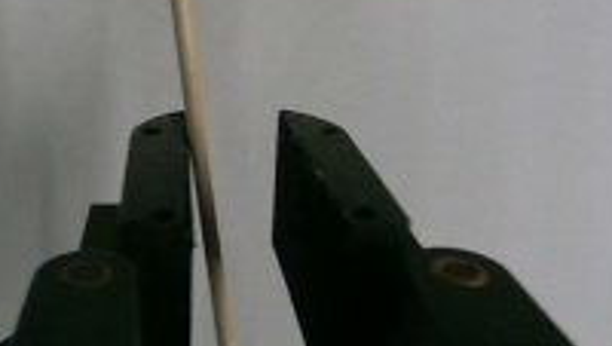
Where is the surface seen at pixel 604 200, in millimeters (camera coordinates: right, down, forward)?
(137, 12, 347)

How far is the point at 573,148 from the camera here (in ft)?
1.029

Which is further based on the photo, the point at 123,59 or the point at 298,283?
the point at 123,59

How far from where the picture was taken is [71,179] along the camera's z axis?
120 mm

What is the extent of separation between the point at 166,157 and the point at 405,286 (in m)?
0.031

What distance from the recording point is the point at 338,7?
0.594 ft

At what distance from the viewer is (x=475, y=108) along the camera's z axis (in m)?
0.245

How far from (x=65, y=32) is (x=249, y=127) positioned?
0.053 meters

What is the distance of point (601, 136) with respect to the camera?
1.112ft

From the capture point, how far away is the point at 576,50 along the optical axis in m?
0.313

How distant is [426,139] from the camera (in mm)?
219

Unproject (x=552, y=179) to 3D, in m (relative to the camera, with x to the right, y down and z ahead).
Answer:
(0.098, 0.002, 0.298)

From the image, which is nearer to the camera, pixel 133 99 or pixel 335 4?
pixel 133 99

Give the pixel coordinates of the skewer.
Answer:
(182,26)

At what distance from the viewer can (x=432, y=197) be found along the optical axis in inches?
8.83

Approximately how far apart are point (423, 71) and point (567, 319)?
0.513 ft

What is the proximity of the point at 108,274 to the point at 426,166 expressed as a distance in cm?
16.7

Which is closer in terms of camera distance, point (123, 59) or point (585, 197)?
point (123, 59)
